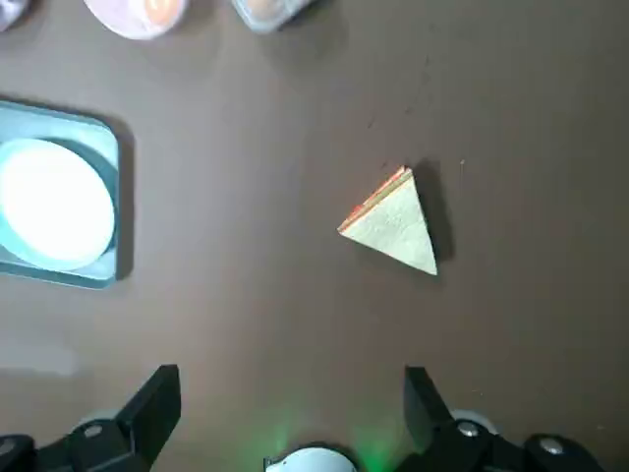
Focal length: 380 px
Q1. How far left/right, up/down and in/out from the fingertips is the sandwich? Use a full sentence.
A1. Getting the fingertips onto the sandwich requires moving 10.7 cm to the right, 3.7 cm up and 34.0 cm forward.

